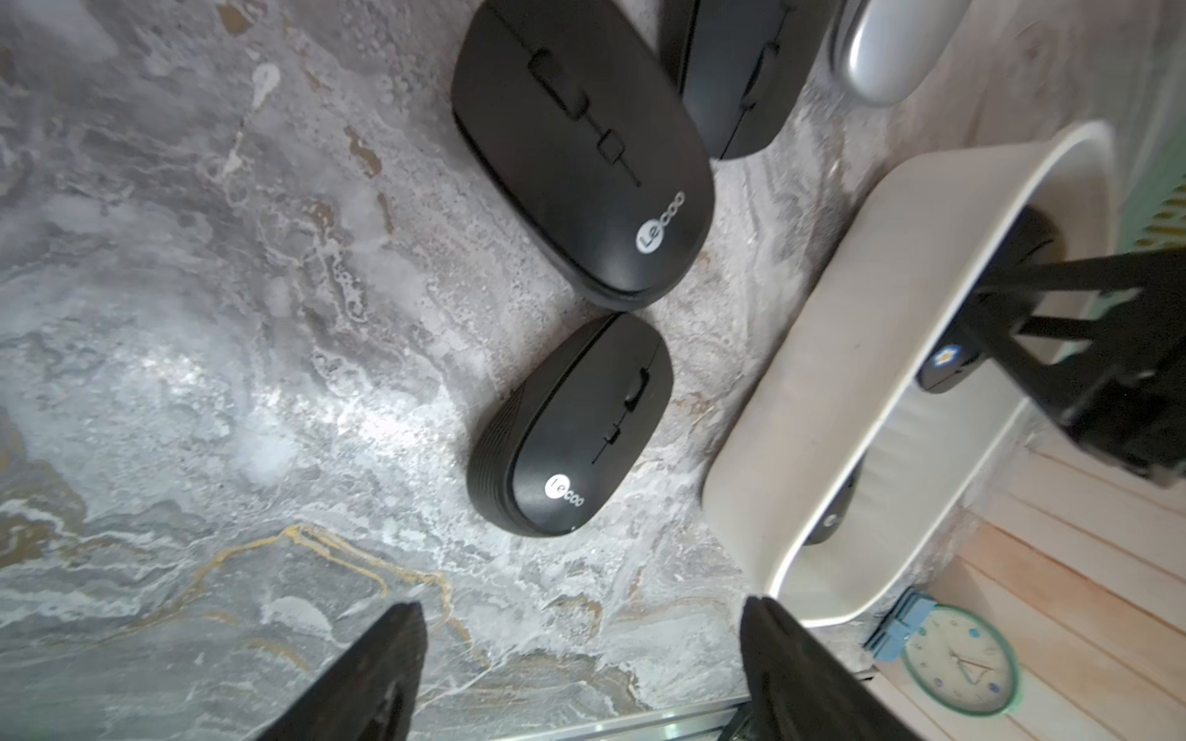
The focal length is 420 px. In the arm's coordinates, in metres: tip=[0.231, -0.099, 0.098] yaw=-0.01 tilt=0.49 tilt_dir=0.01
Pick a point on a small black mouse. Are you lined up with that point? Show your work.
Small black mouse: pixel (562, 441)
Spot straight below the gripper: (496, 458)
Error right in the image ≈ 0.022 m
Error up in the image ≈ 0.003 m
Image right, in the arm's axes = (cos(yaw), sin(yaw)) = (cos(-0.01), sin(-0.01)) = (1.000, -0.010)
Image up, in the arm's axes = (-sin(yaw), cos(yaw)) = (0.010, 1.000)
Move = error right × image right + error up × image up = 0.022 × (1.000, -0.010) + 0.003 × (0.010, 1.000) = (0.022, 0.003) m
Target = tip + move = (0.231, -0.099) + (0.022, 0.003) = (0.253, -0.096) m
Length of the move = √(0.022² + 0.003²) = 0.022 m
Lined up (within 0.02 m)? 0.022 ≥ 0.02, so no
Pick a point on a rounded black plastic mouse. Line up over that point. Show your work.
Rounded black plastic mouse: pixel (751, 47)
Spot straight below the gripper: (496, 458)
Error right in the image ≈ 0.090 m
Error up in the image ≈ 0.116 m
Image right, in the arm's axes = (cos(yaw), sin(yaw)) = (cos(-0.01), sin(-0.01)) = (1.000, -0.010)
Image up, in the arm's axes = (-sin(yaw), cos(yaw)) = (0.010, 1.000)
Move = error right × image right + error up × image up = 0.090 × (1.000, -0.010) + 0.116 × (0.010, 1.000) = (0.091, 0.115) m
Target = tip + move = (0.231, -0.099) + (0.091, 0.115) = (0.322, 0.016) m
Length of the move = √(0.091² + 0.115²) = 0.147 m
Already lined up (within 0.02 m)? 0.147 ≥ 0.02, so no
